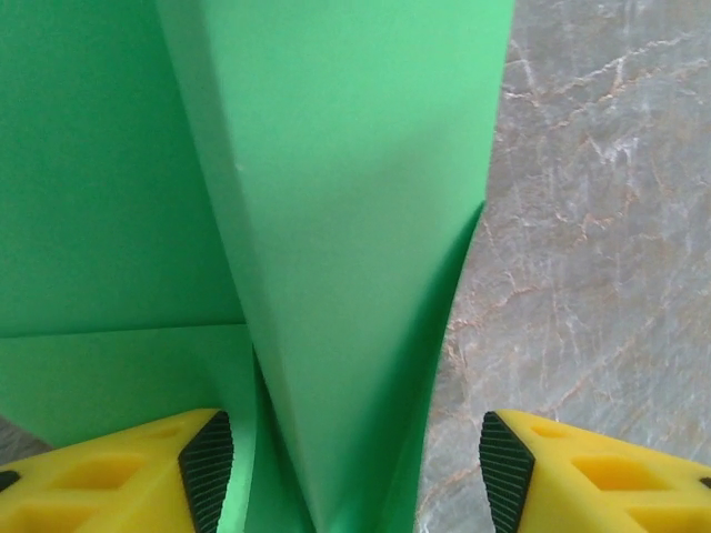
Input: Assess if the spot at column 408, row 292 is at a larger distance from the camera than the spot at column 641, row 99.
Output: no
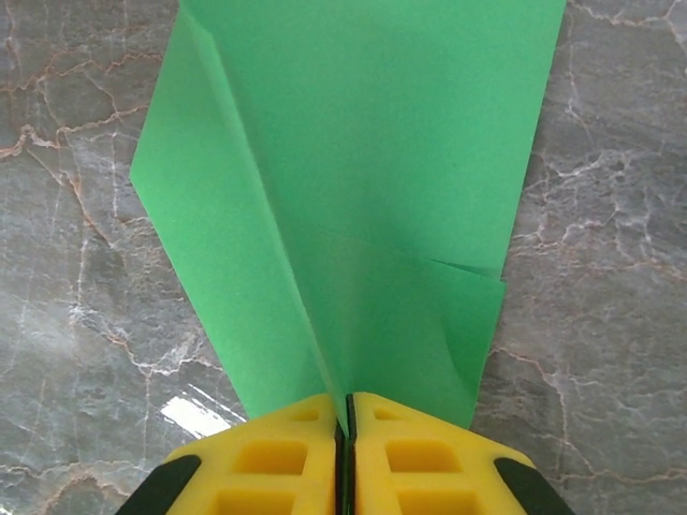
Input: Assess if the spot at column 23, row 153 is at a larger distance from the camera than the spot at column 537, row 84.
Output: yes
